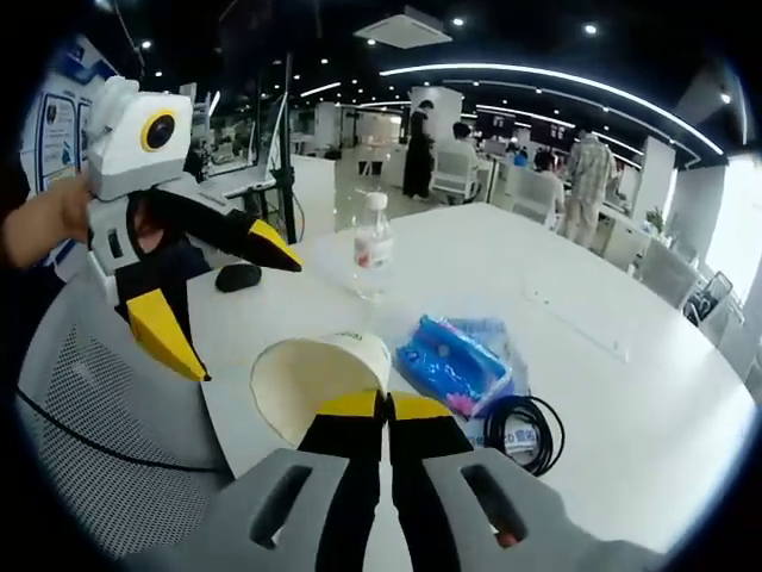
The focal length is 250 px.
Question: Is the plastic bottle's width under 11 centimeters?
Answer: Yep

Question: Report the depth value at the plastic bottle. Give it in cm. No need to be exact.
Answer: ~37 centimeters

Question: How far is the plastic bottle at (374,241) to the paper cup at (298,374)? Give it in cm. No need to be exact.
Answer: ~27 centimeters

